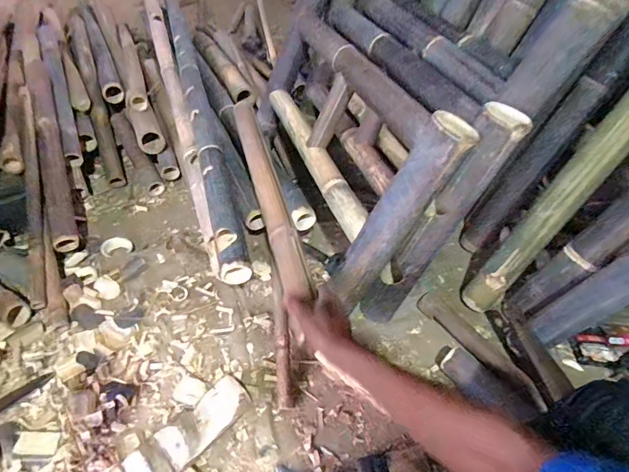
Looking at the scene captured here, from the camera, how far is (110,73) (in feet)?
4.15

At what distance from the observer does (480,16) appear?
3.079ft

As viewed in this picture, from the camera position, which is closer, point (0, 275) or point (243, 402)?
point (243, 402)

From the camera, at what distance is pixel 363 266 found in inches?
27.81

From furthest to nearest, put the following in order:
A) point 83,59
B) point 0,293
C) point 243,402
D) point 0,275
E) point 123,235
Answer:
1. point 83,59
2. point 123,235
3. point 0,275
4. point 0,293
5. point 243,402

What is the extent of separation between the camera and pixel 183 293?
0.88 metres

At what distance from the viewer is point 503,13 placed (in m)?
0.88

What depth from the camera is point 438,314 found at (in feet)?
2.80

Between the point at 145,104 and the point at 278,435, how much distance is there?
939 mm

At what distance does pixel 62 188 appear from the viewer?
93.7 cm

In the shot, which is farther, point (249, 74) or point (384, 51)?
point (249, 74)

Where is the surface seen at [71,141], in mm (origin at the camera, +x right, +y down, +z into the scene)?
(-666, -258, 1064)

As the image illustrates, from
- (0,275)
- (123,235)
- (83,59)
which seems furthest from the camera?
(83,59)

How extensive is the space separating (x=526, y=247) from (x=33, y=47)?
1490 mm

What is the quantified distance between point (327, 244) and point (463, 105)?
46.8cm

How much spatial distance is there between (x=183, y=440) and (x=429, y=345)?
498 mm

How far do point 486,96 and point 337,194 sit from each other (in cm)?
31.3

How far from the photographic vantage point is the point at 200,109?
1.09 m

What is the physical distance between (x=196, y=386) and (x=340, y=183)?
47.6cm

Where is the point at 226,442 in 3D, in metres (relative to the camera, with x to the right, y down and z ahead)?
(-0.152, 0.353, 0.675)

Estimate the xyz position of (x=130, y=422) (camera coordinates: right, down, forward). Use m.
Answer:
(-0.321, 0.324, 0.680)

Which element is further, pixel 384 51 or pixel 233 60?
pixel 233 60

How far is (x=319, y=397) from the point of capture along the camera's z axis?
0.74m
